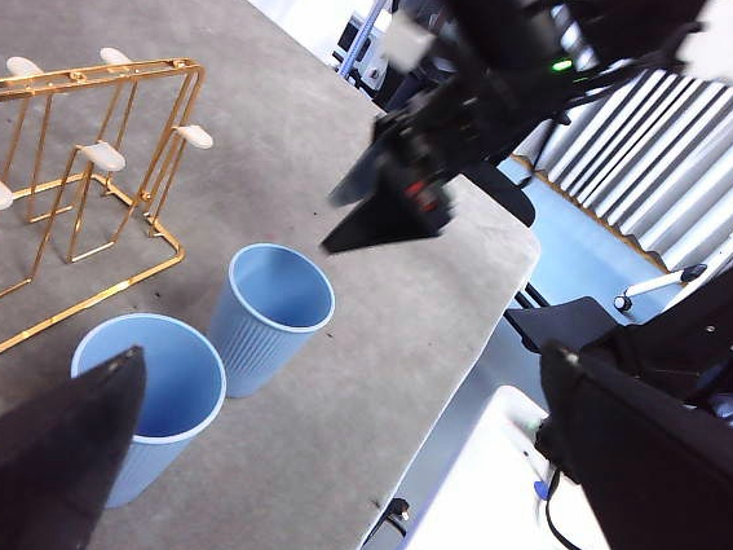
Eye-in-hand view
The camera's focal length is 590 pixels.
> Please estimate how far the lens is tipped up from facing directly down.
55 deg
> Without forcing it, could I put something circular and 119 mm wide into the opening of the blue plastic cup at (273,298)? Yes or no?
No
